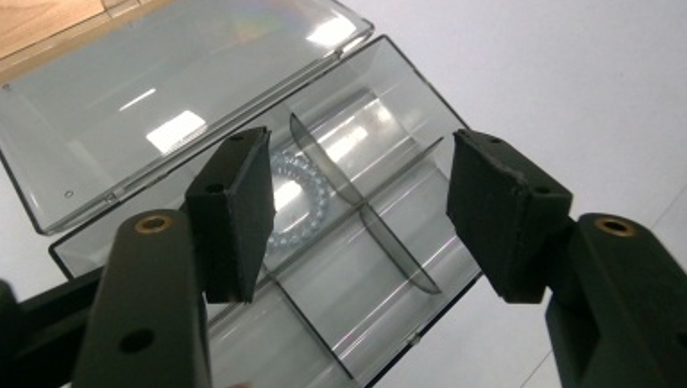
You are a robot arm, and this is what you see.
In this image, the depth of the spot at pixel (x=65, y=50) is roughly 21.4 centimeters.
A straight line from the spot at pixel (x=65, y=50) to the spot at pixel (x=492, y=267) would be 24.6 centimeters long.
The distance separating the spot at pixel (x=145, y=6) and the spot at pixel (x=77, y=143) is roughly 9.4 centimeters.
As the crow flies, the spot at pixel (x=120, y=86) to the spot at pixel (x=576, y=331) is 23.5 centimeters.
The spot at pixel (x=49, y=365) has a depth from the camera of 6.4 centimeters.
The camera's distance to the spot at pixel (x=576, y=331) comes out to 7.3 centimeters.
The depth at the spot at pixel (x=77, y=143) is 20.0 centimeters.
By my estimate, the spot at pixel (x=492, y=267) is 9.3 centimeters from the camera.
